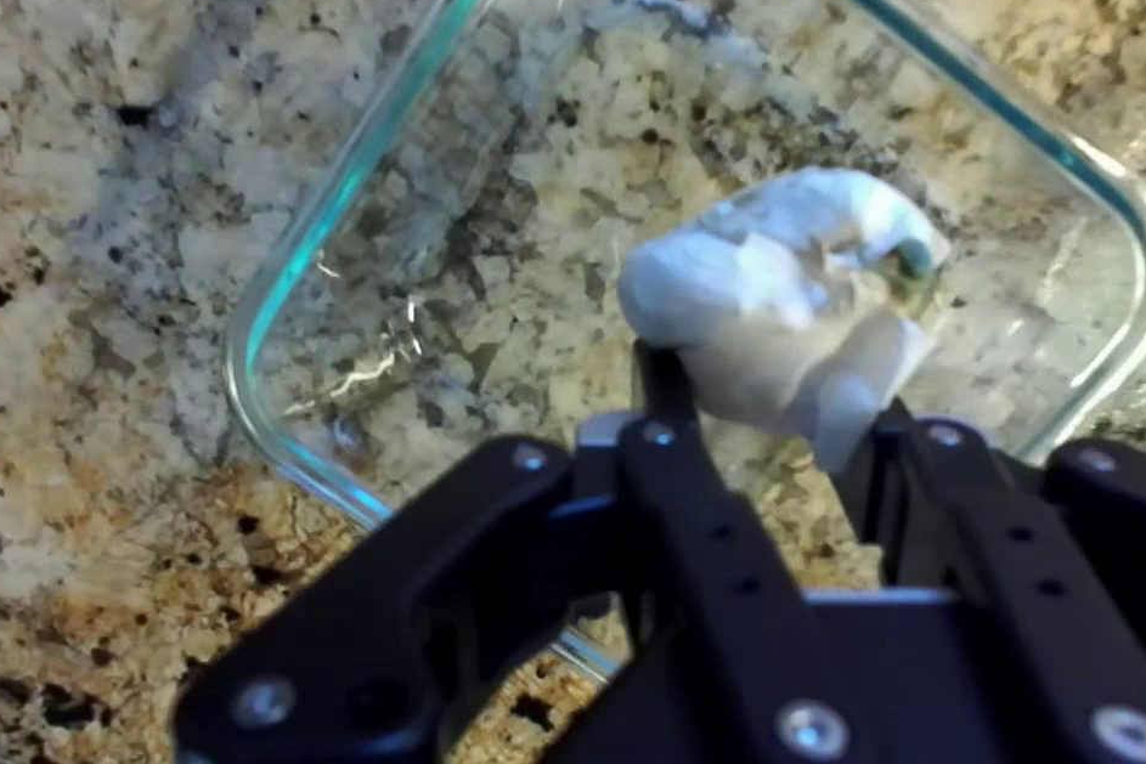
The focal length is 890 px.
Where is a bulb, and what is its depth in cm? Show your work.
Location: (769, 290)
Opposite edges: (693, 220), (908, 379)
Size in pixels = √((908 - 693)² + (379 - 220)²) = 267 px
Physical size ≈ 4.7 cm
Distance from the camera = focal length × physical size / size in pixels = 890 × 4.7 / 267 = 15.7 cm
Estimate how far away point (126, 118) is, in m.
0.25
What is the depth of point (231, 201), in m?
0.26
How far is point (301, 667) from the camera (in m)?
0.08
